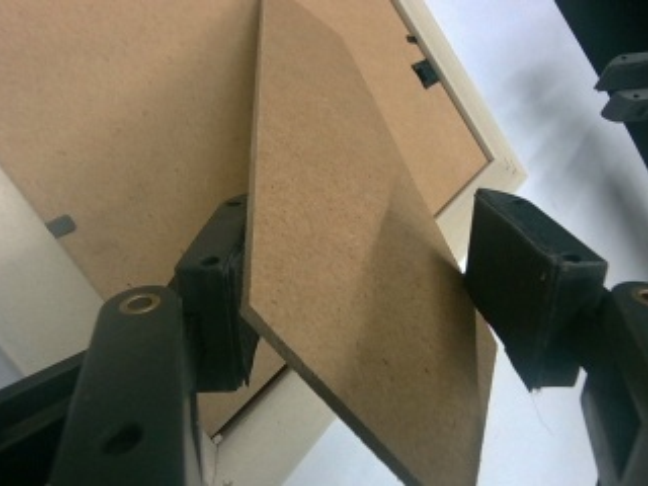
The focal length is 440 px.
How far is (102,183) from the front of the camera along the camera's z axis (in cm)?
13.1

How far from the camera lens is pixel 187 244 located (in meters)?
0.143

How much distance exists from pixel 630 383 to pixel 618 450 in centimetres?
1.3

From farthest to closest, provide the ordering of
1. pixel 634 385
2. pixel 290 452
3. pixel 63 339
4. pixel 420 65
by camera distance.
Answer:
1. pixel 420 65
2. pixel 290 452
3. pixel 63 339
4. pixel 634 385

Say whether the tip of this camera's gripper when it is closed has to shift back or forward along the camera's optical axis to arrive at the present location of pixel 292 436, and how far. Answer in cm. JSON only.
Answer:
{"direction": "forward", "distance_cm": 3.1}

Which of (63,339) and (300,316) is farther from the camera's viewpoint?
(63,339)

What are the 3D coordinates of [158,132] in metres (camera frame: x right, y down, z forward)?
(-0.054, -0.036, 0.146)

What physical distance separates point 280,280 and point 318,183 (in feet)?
0.104

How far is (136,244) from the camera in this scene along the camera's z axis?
133 mm

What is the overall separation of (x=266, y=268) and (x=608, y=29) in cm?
55.0

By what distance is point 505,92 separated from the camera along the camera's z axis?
12.37 inches

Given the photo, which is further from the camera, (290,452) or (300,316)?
(290,452)

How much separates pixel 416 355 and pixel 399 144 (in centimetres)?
14.9

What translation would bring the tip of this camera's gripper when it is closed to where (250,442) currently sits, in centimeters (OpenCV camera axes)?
(-3.2, 6.4, 2.4)

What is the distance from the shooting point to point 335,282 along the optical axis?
74mm

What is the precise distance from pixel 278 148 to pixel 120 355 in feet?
0.160

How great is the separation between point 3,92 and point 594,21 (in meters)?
0.540

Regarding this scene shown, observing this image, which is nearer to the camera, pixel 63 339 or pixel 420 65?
pixel 63 339

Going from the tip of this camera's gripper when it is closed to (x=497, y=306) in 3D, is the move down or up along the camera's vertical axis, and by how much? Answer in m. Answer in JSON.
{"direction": "down", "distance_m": 0.018}

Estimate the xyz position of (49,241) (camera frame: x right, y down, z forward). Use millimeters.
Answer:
(-72, 0, 119)

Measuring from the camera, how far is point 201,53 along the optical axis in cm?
16.4

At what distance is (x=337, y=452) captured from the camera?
0.161 meters

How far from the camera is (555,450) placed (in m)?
0.237

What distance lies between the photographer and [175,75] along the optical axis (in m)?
0.155

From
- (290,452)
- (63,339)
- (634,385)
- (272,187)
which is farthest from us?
(290,452)

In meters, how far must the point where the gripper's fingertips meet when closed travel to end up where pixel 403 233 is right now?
0.010

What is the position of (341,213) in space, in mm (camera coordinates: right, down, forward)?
(4, -6, 90)
